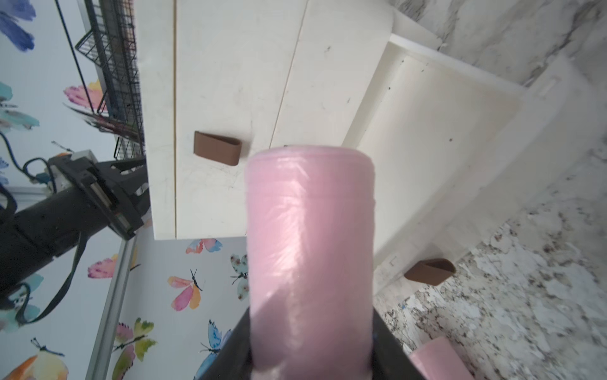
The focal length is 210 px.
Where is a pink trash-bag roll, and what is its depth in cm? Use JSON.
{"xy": [310, 203], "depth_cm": 6.2}
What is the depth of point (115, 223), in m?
0.268
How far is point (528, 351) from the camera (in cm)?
15.1
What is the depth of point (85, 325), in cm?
52.5
